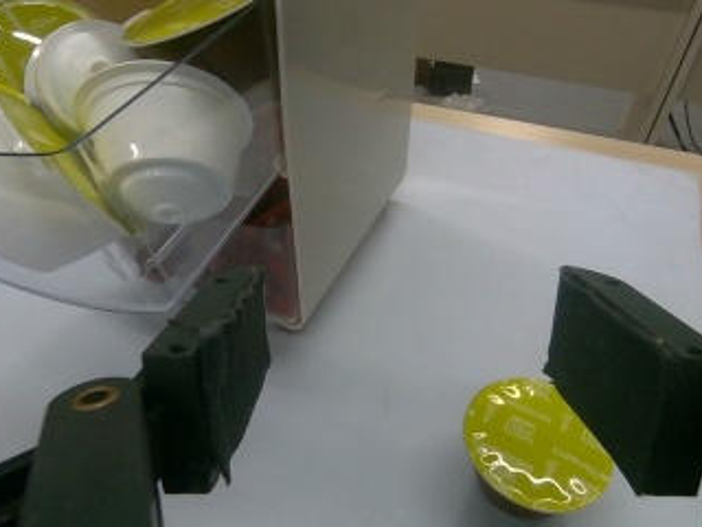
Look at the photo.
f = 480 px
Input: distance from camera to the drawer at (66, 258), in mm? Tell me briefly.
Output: 137 mm or so.
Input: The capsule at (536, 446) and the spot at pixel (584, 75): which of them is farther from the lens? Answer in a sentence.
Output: That would be the spot at pixel (584, 75).
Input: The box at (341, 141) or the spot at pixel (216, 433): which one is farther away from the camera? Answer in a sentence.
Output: The box at (341, 141), it's more distant.
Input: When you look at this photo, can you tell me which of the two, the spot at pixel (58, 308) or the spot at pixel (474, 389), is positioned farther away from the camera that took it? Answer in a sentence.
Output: The farther one is the spot at pixel (58, 308).
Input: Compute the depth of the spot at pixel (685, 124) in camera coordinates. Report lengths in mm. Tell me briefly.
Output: Maybe 1786 mm.
